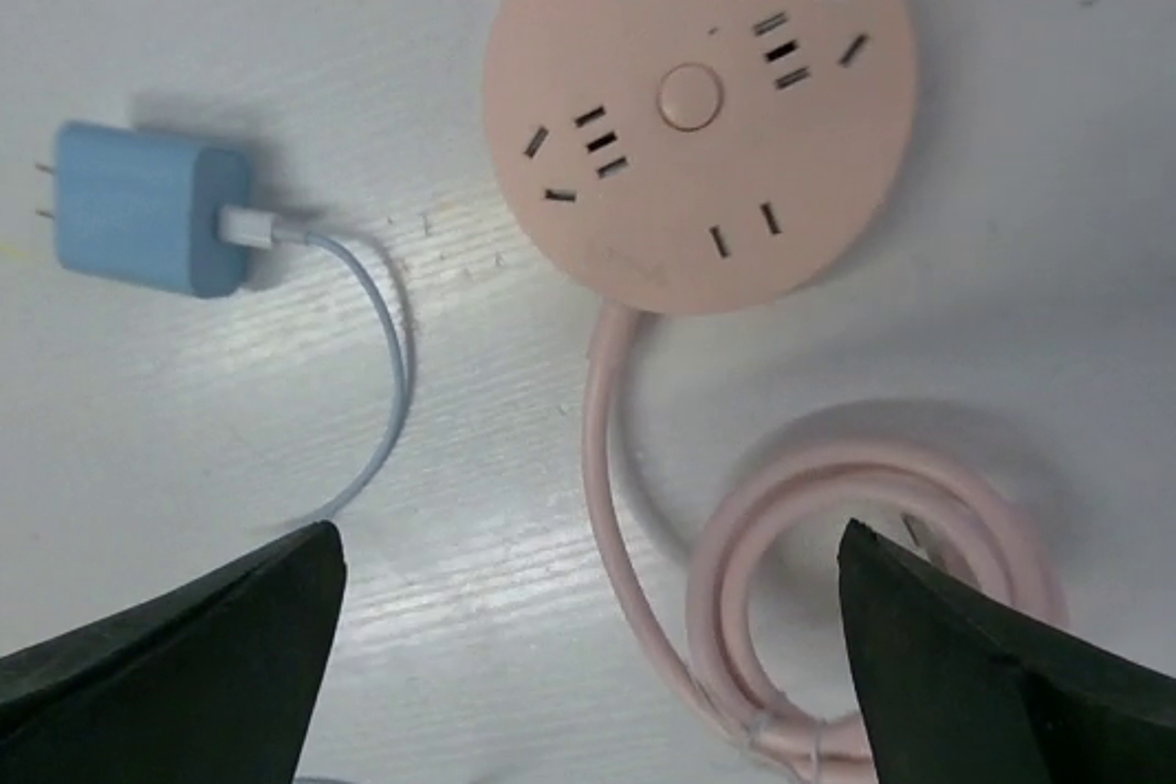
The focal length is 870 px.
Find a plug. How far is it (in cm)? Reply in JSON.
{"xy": [142, 197], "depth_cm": 22.6}
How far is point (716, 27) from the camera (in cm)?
19.2
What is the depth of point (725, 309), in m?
0.21
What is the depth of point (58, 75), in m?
0.25
